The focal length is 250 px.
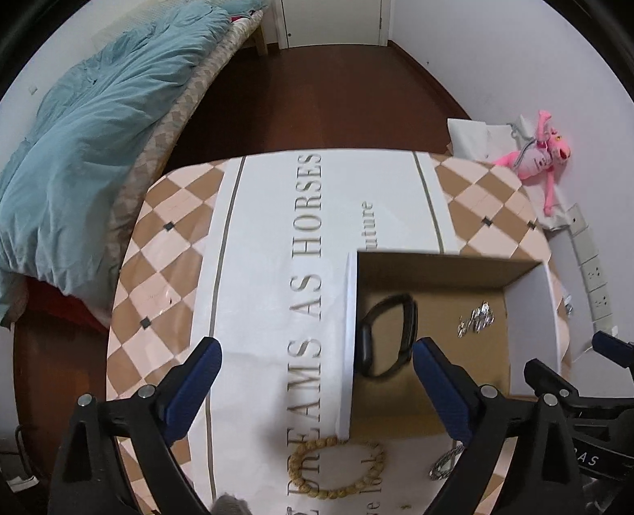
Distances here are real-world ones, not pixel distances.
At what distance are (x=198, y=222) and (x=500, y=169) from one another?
1.377ft

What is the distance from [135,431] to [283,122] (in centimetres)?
120.5

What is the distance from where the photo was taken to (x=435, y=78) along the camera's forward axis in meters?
1.100

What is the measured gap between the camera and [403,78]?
1.233 metres

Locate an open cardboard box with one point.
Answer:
(529,317)

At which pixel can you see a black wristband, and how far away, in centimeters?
[389,338], 19.8 centimeters

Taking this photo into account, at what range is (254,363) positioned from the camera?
0.196m

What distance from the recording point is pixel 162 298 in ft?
0.737

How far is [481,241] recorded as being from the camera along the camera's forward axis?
0.234 m

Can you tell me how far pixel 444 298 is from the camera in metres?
0.209

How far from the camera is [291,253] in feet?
0.783

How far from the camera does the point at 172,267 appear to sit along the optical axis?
24.0 cm

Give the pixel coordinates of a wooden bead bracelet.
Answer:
(338, 468)

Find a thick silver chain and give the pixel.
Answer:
[446, 466]

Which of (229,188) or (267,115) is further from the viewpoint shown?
(267,115)

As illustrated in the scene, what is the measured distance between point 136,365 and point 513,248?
0.444 metres

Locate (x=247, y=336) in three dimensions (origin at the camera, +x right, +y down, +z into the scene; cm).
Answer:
(-6.2, 7.0, 20.7)

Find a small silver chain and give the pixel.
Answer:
[477, 319]

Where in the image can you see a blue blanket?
(83, 155)

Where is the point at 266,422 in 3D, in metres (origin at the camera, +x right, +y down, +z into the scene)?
(-0.043, 0.138, 0.174)

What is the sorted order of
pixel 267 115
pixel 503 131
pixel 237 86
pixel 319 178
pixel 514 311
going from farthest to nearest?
pixel 237 86 → pixel 267 115 → pixel 503 131 → pixel 319 178 → pixel 514 311

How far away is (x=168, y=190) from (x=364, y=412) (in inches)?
13.66

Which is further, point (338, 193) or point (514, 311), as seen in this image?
point (338, 193)
